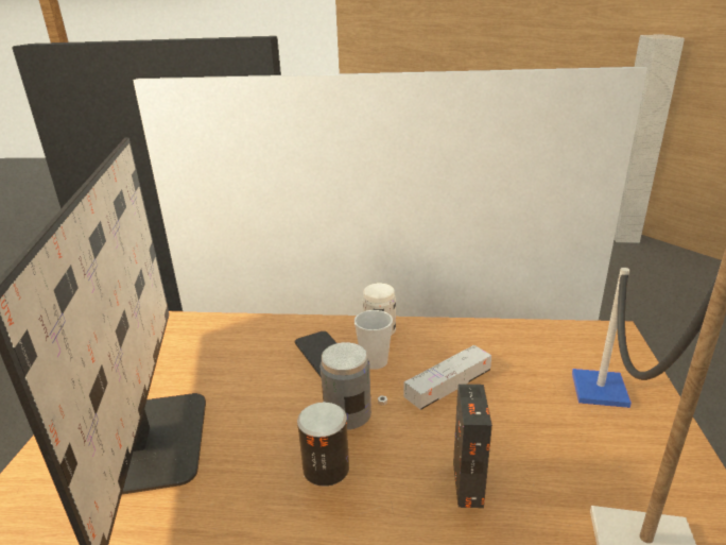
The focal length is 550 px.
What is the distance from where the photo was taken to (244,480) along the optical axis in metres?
0.862

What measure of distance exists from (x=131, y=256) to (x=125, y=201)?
9.4 centimetres

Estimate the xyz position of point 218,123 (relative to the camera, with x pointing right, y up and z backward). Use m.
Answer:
(-0.354, 0.362, -1.357)

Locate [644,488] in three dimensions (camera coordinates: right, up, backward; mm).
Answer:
(422, -323, -826)

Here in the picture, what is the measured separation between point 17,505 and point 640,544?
2.947 ft

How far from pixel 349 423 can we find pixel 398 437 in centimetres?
8.6

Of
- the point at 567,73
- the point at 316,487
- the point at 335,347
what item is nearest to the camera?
the point at 316,487

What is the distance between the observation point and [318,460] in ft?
2.683

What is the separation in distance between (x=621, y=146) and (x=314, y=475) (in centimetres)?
101.1

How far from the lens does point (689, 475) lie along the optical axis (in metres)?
0.845

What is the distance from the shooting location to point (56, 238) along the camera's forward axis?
631 mm

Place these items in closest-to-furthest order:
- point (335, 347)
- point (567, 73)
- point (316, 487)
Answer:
point (316, 487) → point (335, 347) → point (567, 73)

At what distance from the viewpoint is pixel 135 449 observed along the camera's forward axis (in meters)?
0.911

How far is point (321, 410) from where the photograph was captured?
2.754 ft

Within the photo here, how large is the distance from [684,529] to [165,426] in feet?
2.672

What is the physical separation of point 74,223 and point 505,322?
2.941ft

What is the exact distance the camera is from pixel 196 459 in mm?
892

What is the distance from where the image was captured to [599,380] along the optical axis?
1.014 metres

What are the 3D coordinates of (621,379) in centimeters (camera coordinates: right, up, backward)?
(48.1, -20.0, -103.1)

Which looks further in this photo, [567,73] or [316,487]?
[567,73]

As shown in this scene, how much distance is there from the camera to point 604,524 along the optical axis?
75.5 centimetres

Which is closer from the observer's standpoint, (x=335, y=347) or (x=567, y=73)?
(x=335, y=347)
